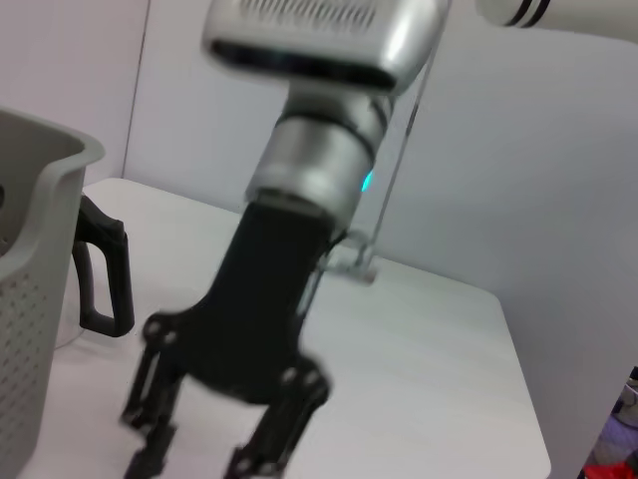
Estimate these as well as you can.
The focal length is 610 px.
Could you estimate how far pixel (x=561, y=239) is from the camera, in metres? 0.804
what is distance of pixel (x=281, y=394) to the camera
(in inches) 10.4
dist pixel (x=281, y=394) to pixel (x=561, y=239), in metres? 0.643
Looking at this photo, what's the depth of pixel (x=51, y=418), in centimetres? 39.8
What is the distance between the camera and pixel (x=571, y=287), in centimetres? 81.6
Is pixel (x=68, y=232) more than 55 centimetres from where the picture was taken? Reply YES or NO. NO
